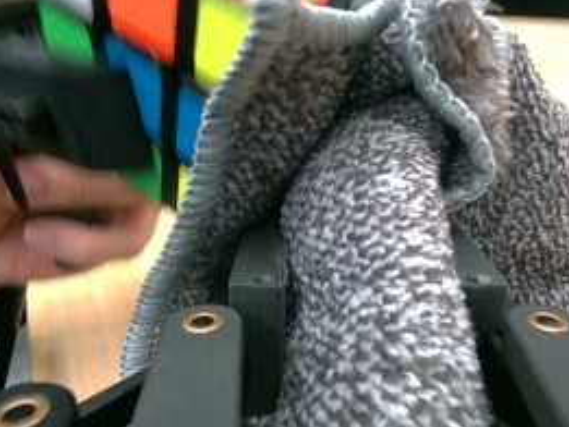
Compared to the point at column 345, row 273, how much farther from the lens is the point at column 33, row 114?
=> I'd say 3.9 centimetres.
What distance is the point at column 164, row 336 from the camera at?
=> I'd estimate 6.7 centimetres.
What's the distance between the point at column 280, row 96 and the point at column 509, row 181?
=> Roughly 5.1 centimetres.
